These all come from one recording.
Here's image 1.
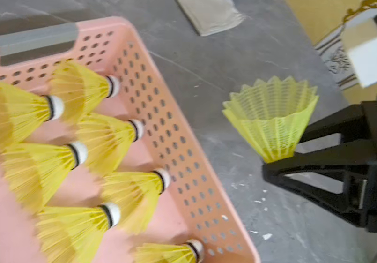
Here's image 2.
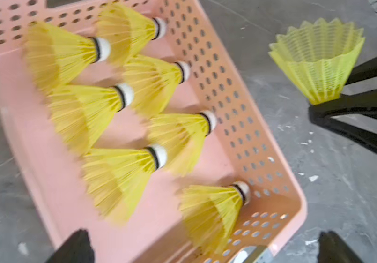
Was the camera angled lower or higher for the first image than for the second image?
higher

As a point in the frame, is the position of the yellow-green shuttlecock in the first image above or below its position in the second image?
below

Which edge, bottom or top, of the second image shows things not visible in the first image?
bottom

